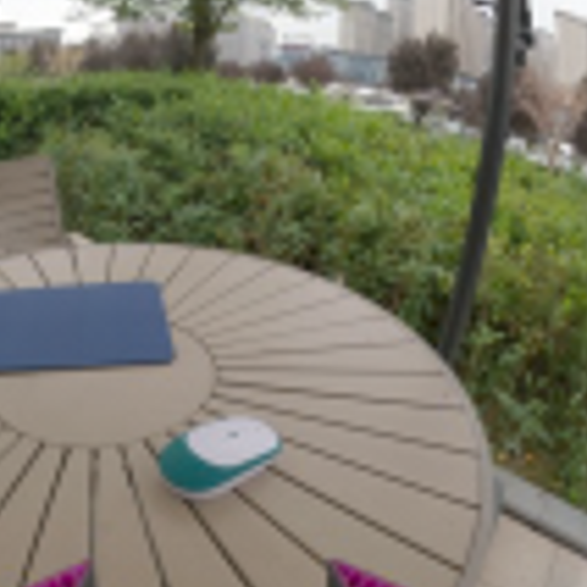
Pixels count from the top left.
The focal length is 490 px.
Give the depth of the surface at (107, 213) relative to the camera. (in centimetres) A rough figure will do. Approximately 251 centimeters
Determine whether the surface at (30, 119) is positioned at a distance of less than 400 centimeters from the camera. Yes
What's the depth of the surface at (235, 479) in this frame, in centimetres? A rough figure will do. Approximately 33 centimeters
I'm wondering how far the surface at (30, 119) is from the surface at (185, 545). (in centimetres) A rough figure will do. Approximately 364 centimeters
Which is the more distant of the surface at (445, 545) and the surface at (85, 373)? The surface at (85, 373)
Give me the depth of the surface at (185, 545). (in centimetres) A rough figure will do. Approximately 28 centimeters
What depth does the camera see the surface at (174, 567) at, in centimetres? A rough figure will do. Approximately 27 centimeters
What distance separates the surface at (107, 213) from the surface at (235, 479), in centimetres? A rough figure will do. Approximately 245 centimeters
